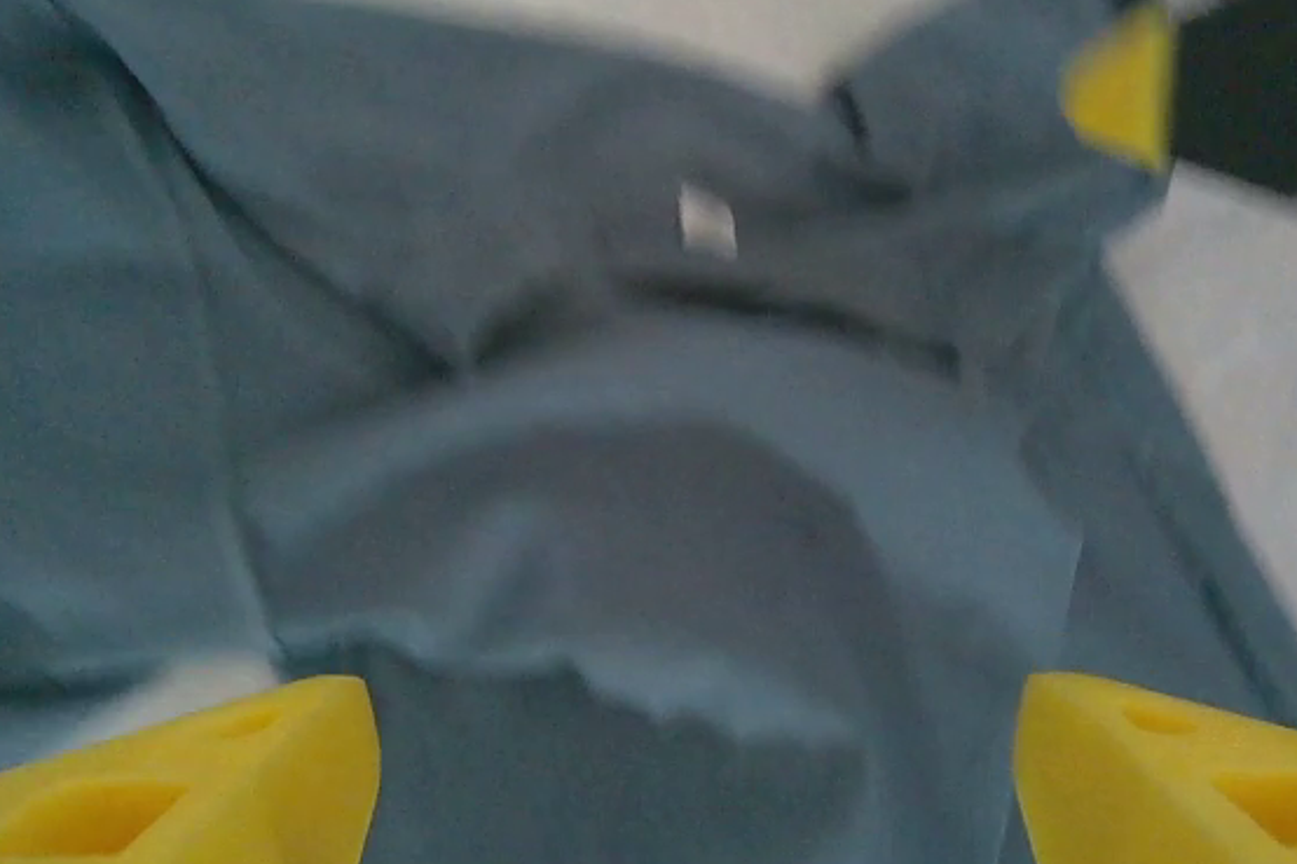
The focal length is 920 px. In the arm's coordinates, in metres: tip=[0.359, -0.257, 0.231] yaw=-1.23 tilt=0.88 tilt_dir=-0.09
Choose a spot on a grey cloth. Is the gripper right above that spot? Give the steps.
Grey cloth: at (359, 373)
Where the gripper would land: (377, 702)
Offset right in the image: about -0.015 m
Offset up in the image: about 0.099 m
Image right, in the arm's axes = (cos(yaw), sin(yaw)) = (cos(-1.23), sin(-1.23)) = (0.334, -0.942)
Image up, in the arm's axes = (-sin(yaw), cos(yaw)) = (0.942, 0.334)
Move = offset right * image right + offset up * image up = -0.015 * (0.334, -0.942) + 0.099 * (0.942, 0.334) = (0.088, 0.047) m
New position = tip + move = (0.359, -0.257) + (0.088, 0.047) = (0.447, -0.210) m
Length of the move = sqrt(0.088^2 + 0.047^2) = 0.100 m
Lined up (within 0.02 m)? 0.100 >= 0.02, so no
